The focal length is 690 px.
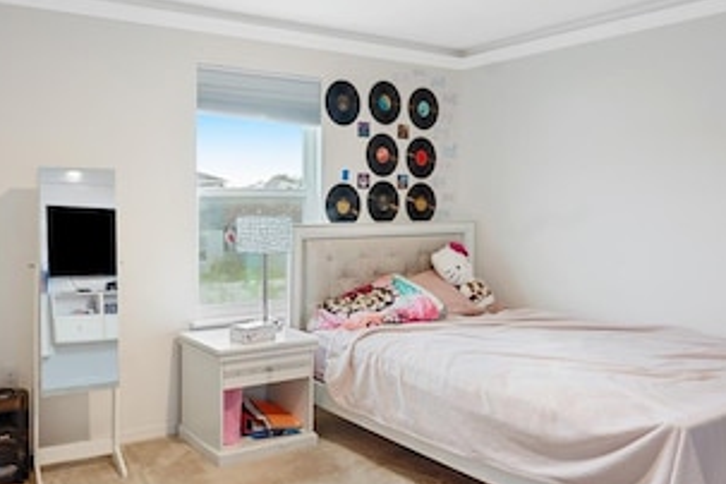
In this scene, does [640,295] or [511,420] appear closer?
[511,420]

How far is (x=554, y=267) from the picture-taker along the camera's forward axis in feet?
15.9

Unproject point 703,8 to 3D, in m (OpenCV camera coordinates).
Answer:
(1.78, -1.27, 4.06)

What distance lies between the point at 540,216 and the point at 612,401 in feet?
7.57

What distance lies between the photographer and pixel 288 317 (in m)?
4.41

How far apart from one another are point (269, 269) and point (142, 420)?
3.93 feet

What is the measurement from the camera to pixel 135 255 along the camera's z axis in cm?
373

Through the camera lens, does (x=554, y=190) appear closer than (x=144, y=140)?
No

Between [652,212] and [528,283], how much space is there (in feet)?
3.17

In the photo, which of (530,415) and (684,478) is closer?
(684,478)

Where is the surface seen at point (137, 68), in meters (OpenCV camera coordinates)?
(-1.26, -0.97, 3.68)

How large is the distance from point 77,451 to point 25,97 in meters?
1.85

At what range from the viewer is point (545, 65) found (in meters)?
4.85

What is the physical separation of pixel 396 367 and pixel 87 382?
152cm

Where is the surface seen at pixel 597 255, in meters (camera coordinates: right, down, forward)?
(1.41, 0.07, 4.63)

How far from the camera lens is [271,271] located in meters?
4.40

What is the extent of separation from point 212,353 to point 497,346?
143 centimetres

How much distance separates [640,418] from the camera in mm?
2593

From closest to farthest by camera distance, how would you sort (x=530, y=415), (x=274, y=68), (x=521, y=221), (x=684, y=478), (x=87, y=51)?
(x=684, y=478), (x=530, y=415), (x=87, y=51), (x=274, y=68), (x=521, y=221)

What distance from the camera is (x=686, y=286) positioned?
4.24 m

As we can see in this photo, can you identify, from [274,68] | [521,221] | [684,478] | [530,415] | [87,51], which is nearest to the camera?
[684,478]

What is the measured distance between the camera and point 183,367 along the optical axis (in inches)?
154

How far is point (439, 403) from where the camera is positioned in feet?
10.8
